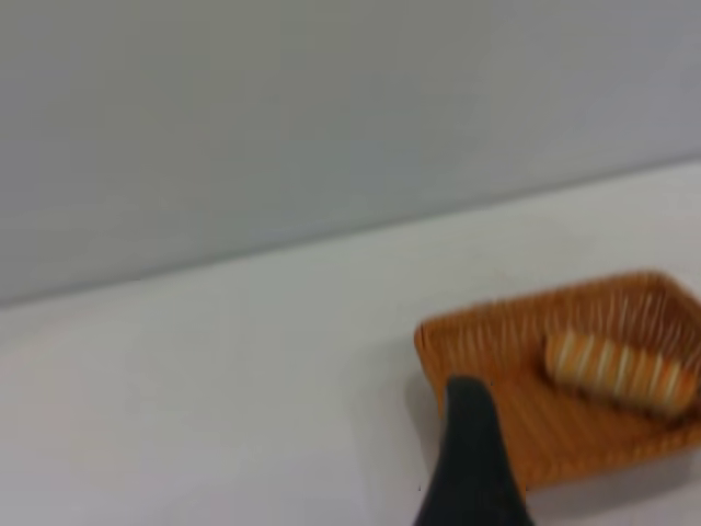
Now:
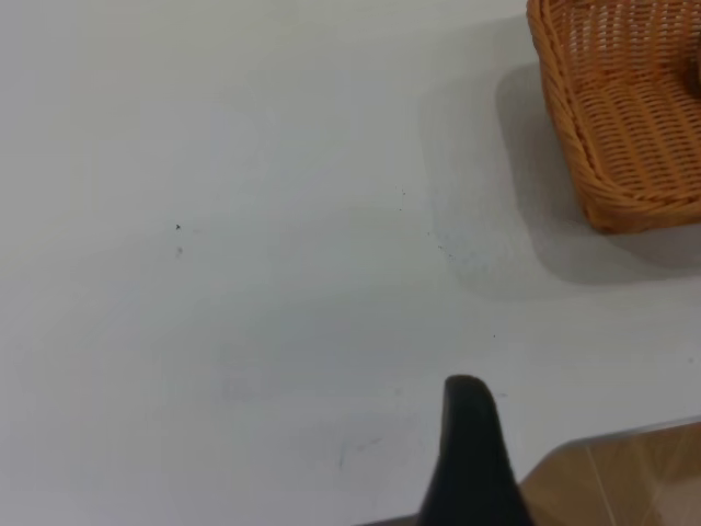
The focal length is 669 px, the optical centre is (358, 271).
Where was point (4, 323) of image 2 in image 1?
out of view
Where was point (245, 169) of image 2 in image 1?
[213, 475]
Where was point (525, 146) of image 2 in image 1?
[430, 433]
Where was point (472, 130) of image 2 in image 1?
[389, 425]
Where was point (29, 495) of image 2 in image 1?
out of view
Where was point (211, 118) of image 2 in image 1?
[184, 435]
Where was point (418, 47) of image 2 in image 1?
[342, 362]
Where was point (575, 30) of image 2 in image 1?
[452, 347]
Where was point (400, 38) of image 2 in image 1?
[328, 356]
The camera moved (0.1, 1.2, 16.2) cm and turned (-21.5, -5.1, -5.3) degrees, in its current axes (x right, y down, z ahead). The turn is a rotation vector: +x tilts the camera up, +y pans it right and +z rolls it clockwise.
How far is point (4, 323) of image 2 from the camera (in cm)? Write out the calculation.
Same point in image 1: out of view, so can't triangulate
Depth ≈ 45.9 cm
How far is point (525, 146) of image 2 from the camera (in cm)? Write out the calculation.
Same point in image 1: (430, 433)
Lens distortion: small
Without the rotation = (430, 433) rotated by (21.5, 5.1, 5.3) degrees = (486, 188)
Shift in y = 188 - 146 = 42 px
Pixels from centre = 188 - 271 = -83 px
Depth = (focal length * move down - pixels from centre * move ahead) / shift = (669 * 1.2 - (-83) * 16.2) / 42 = (802.8 - (-1344.6)) / 42 = 2147.4 / 42 = 51.1 cm
